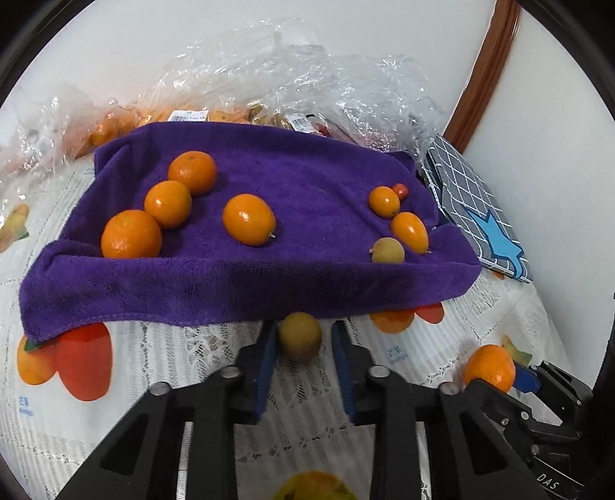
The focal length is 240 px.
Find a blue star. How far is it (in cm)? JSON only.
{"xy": [502, 249], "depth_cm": 27.2}
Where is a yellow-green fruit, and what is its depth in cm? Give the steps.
Pixel: (300, 332)
Endpoints: (292, 359), (307, 313)
Span in the image = sqrt((307 - 292)^2 + (359 - 313)^2) = 48 px
Physical span ≈ 2.4 cm
Depth = focal length * physical span / span in the image = 240 * 2.4 / 48 = 12.0 cm
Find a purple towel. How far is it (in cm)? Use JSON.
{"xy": [317, 183], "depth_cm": 23.7}
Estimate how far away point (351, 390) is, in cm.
7.5
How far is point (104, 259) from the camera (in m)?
0.083
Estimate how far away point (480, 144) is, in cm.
45.2
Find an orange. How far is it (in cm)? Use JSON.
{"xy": [167, 200], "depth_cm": 13.1}
